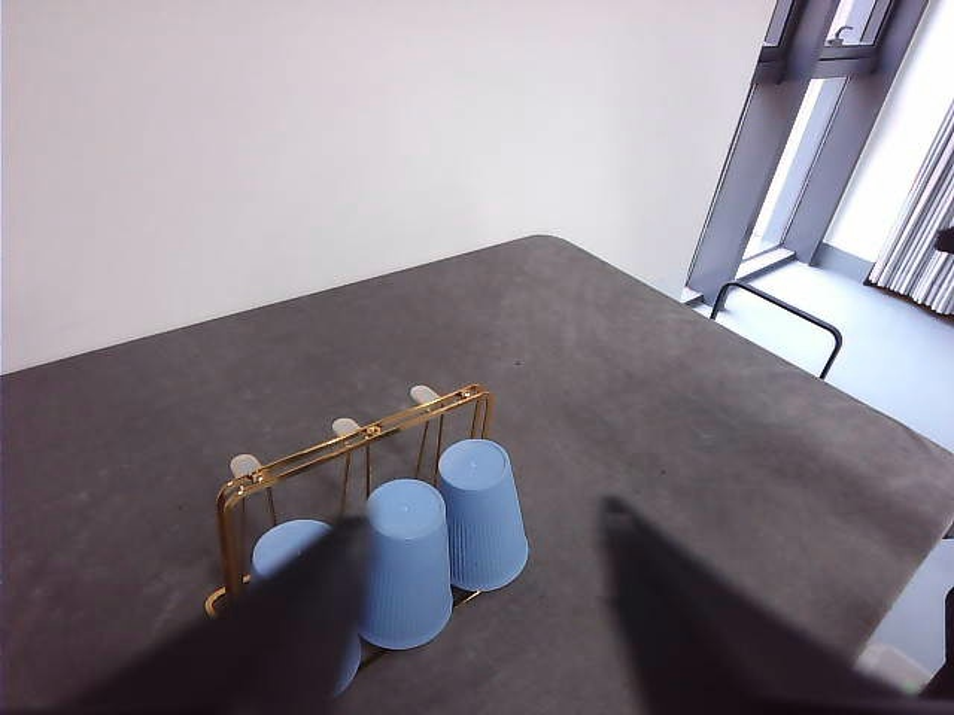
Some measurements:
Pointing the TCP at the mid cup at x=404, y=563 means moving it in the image down.
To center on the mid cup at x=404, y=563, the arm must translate left.
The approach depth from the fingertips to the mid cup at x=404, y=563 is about 28.4 cm.
